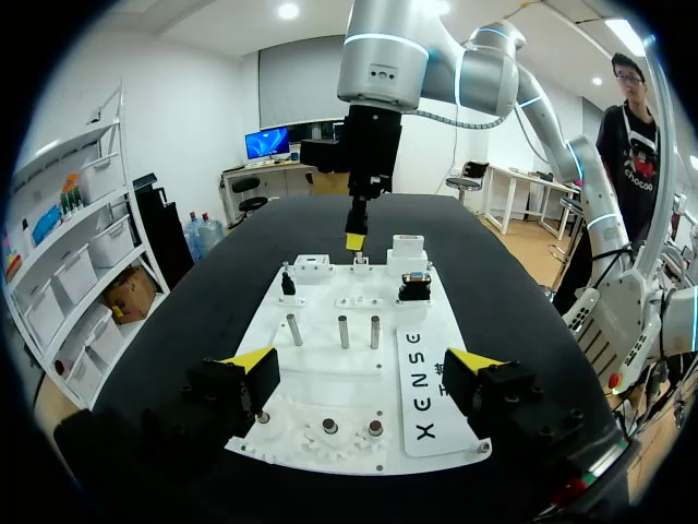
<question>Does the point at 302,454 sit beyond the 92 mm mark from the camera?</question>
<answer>yes</answer>
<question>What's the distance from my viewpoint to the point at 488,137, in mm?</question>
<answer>approx. 2125 mm</answer>
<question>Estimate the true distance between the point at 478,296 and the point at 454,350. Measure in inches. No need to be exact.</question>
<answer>approx. 9 in</answer>
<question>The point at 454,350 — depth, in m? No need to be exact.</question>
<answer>approx. 0.10 m</answer>
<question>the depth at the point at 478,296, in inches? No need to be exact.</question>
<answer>approx. 12 in</answer>
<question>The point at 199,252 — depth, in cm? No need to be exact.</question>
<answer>approx. 165 cm</answer>
